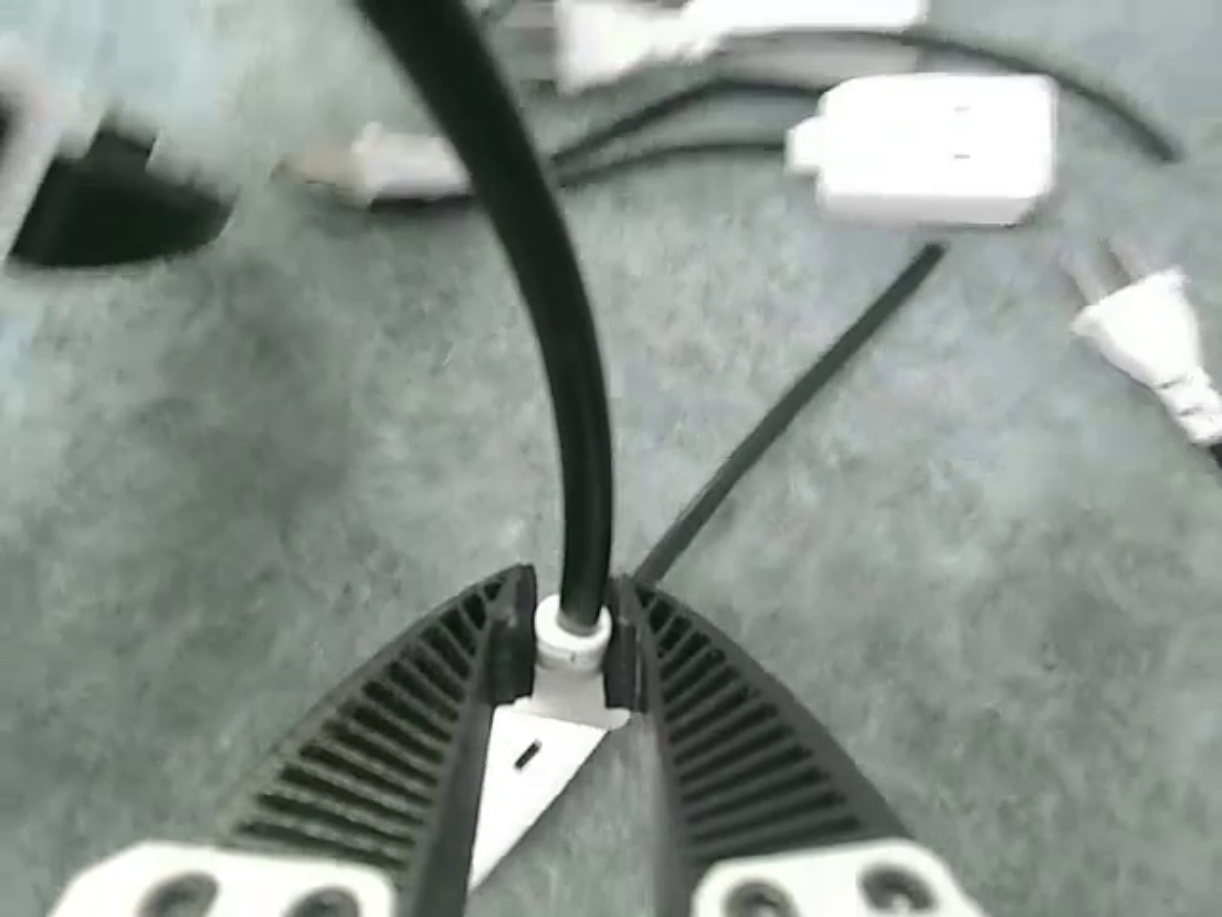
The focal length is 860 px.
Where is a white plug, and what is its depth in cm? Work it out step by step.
Position in the image: (905, 148)
Endpoints: (787, 144), (1054, 151)
Size in pixels = √((1054 - 787)² + (151 - 144)²) = 267 px
Actual size ≈ 6.3 cm
Depth = focal length · actual size / size in pixels = 860 · 6.3 / 267 = 20.3 cm
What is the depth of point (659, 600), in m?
0.123
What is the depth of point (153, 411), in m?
0.202
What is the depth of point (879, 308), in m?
0.220
